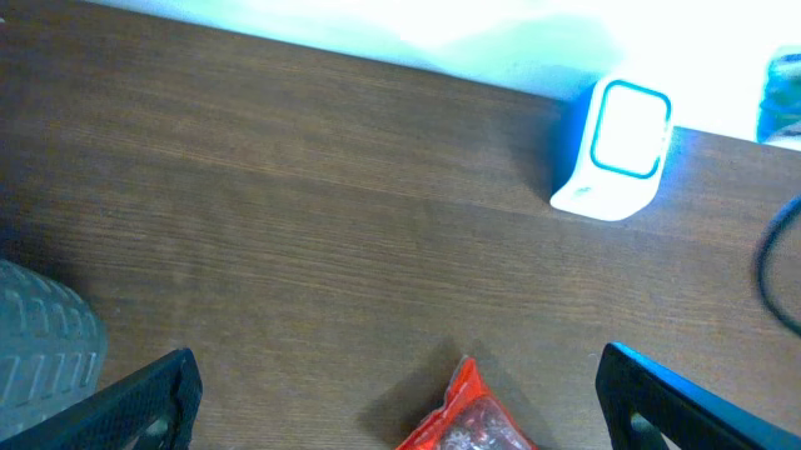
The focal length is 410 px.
The maximum extent of the glowing barcode scanner is roughly 14 cm.
The width of the glowing barcode scanner is 8 cm.
From the viewpoint of this photo, the red crinkly plastic snack packet is 33 cm away.
The glowing barcode scanner appears at a camera distance of 39 cm.
